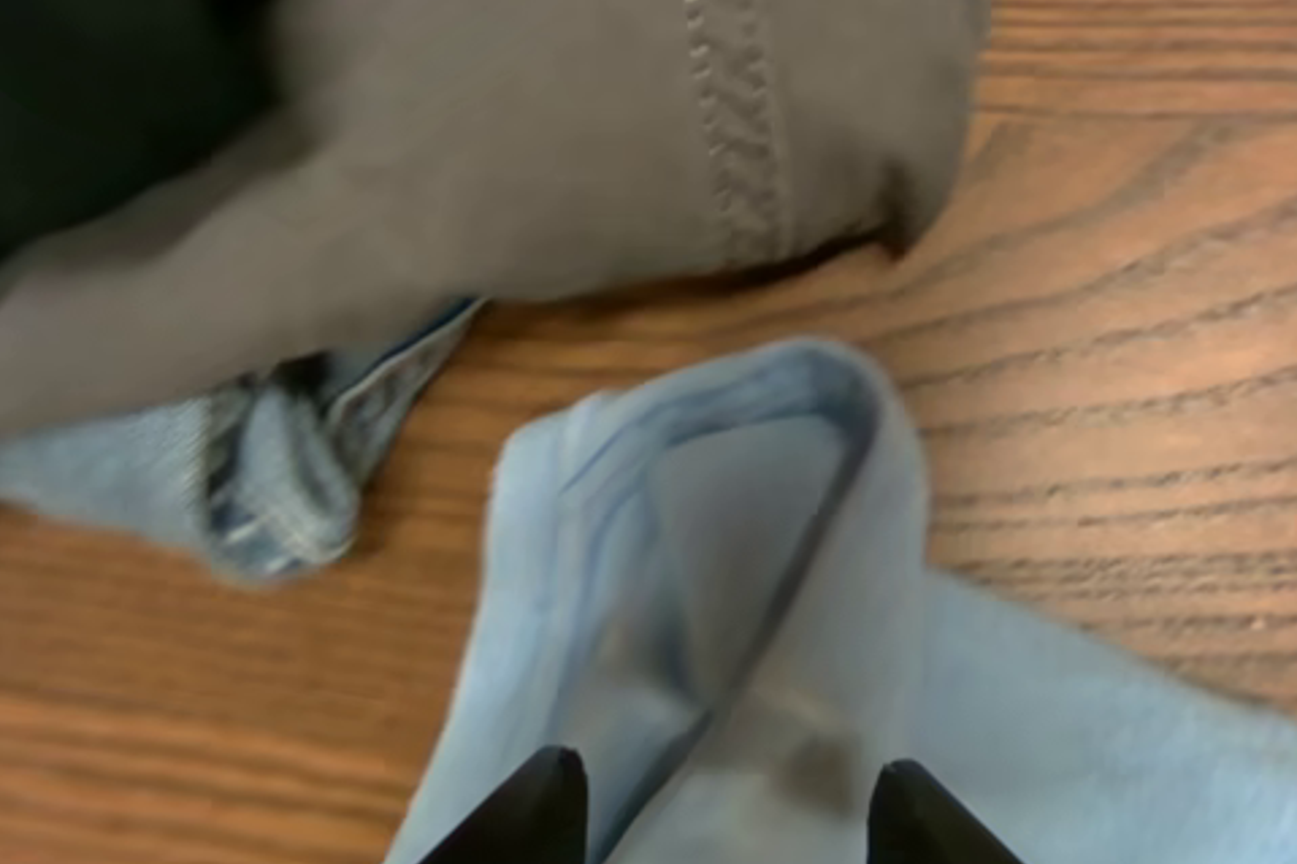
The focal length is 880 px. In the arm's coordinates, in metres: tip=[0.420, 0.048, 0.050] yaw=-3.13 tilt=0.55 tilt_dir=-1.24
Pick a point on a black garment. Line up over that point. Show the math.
Black garment: at (47, 98)
Spot straight below the gripper: (783, 715)
Offset right in the image: about -0.065 m
Offset up in the image: about 0.071 m
Image right, in the arm's axes = (cos(yaw), sin(yaw)) = (cos(-3.13), sin(-3.13)) = (-1.000, -0.012)
Image up, in the arm's axes = (-sin(yaw), cos(yaw)) = (0.012, -1.000)
Move = offset right * image right + offset up * image up = -0.065 * (-1.000, -0.012) + 0.071 * (0.012, -1.000) = (0.066, -0.070) m
New position = tip + move = (0.420, 0.048) + (0.066, -0.070) = (0.486, -0.022) m
Length of the move = sqrt(0.066^2 + (-0.070)^2) = 0.096 m
Lined up before the move (within 0.02 m)? 0.096 >= 0.02, so no
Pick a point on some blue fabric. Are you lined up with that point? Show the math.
Blue fabric: at (223, 472)
Spot straight below the gripper: (783, 715)
Offset right in the image: about -0.082 m
Offset up in the image: about 0.037 m
Image right, in the arm's axes = (cos(yaw), sin(yaw)) = (cos(-3.13), sin(-3.13)) = (-1.000, -0.012)
Image up, in the arm's axes = (-sin(yaw), cos(yaw)) = (0.012, -1.000)
Move = offset right * image right + offset up * image up = -0.082 * (-1.000, -0.012) + 0.037 * (0.012, -1.000) = (0.082, -0.036) m
New position = tip + move = (0.420, 0.048) + (0.082, -0.036) = (0.502, 0.012) m
Length of the move = sqrt(0.082^2 + (-0.036)^2) = 0.090 m
Lined up (within 0.02 m)? 0.090 >= 0.02, so no
